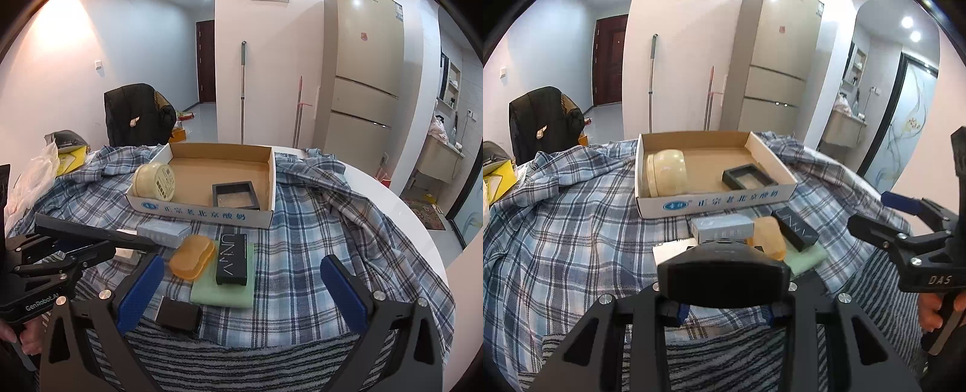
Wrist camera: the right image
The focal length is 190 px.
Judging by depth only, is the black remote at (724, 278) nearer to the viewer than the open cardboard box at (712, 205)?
yes
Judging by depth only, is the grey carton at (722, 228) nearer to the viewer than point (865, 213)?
yes
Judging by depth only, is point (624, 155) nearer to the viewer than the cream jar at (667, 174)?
no
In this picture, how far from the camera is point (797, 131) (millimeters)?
1707 mm
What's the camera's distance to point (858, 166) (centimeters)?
212.0 cm
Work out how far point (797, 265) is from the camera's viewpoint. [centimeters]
20.1 cm
